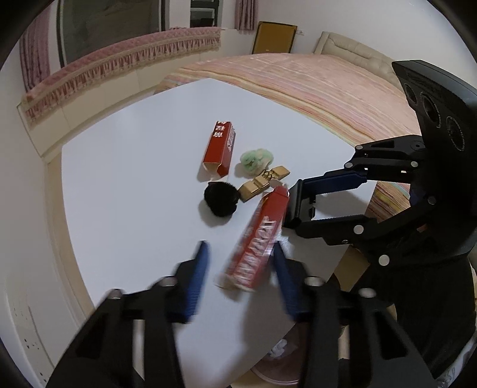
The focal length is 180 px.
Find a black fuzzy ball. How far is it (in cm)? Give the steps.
Pixel: (221, 195)
Edges: (203, 194), (237, 203)
Span in the image = √((237 - 203)² + (203 - 194)²) = 35 px
Physical span ≈ 2.6 cm
Depth = focal length · physical span / span in the image = 180 · 2.6 / 35 = 13.4 cm
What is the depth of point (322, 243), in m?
0.138
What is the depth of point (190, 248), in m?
0.128
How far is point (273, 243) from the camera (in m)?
0.121
